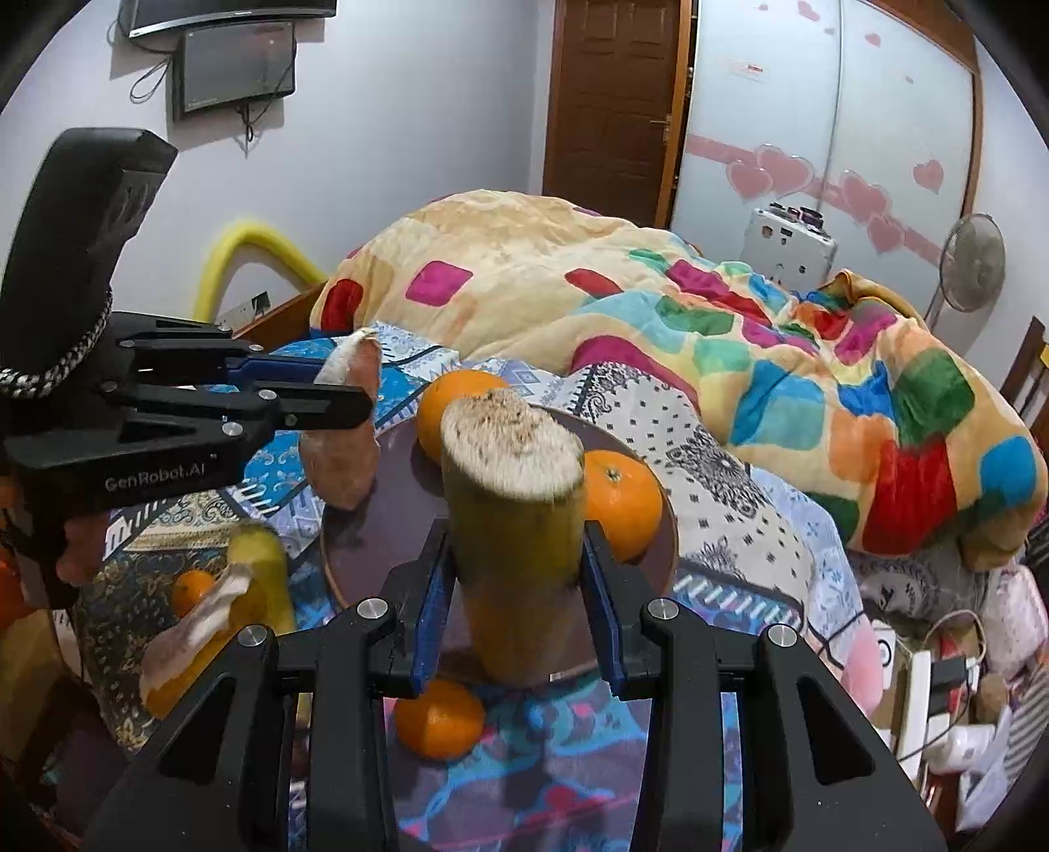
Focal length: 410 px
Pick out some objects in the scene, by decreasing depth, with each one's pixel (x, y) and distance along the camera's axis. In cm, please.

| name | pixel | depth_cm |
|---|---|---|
| white suitcase | [790, 248] | 113.9 |
| yellow foam tube | [261, 235] | 99.8 |
| orange fruit | [450, 387] | 23.7 |
| brown round plate | [391, 528] | 21.8 |
| orange fruit | [623, 495] | 18.8 |
| orange fruit | [191, 586] | 15.1 |
| orange fruit | [444, 723] | 12.3 |

